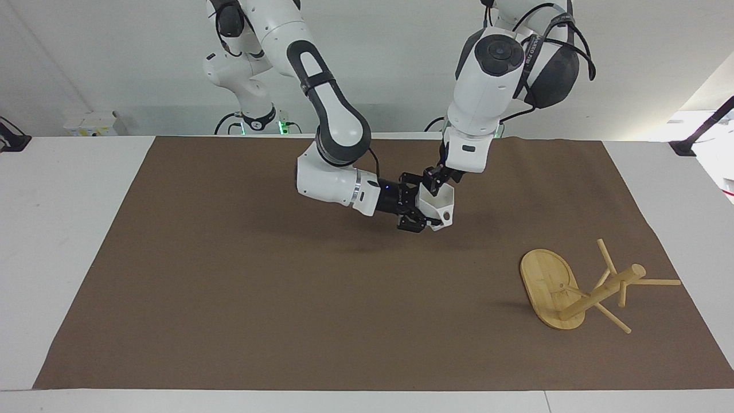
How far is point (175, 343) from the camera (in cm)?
83.1
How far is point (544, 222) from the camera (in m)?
1.044
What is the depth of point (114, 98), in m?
1.789
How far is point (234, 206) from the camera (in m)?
1.066
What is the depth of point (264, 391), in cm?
77.5
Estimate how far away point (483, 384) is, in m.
0.790
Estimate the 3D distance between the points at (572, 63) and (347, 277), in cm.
67.8
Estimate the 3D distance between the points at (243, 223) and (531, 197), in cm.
87.8
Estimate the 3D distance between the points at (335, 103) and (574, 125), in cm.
189.7
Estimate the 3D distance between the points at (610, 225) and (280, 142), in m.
1.078
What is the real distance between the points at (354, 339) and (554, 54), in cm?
70.4
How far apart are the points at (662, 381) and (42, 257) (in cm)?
158.0
